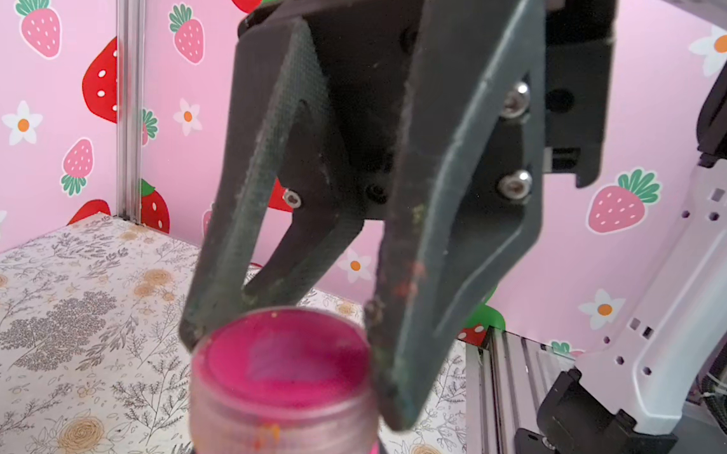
Comparing the spot at pixel x=701, y=197 with the spot at pixel x=507, y=39, the object at greater depth is the spot at pixel x=701, y=197.
Depth comparison of the spot at pixel x=444, y=170 and the spot at pixel x=211, y=73: the farther is the spot at pixel x=211, y=73.
Relative to the camera, the spot at pixel x=337, y=413 sits at a depth of 6.8 cm.
The depth at the spot at pixel x=417, y=111 is 8.8 cm.
From where the picture was taken, the spot at pixel x=490, y=66 is about 8.6 cm away.
The segment joining the spot at pixel x=337, y=413 and the spot at pixel x=417, y=111 has a length of 5.5 cm.
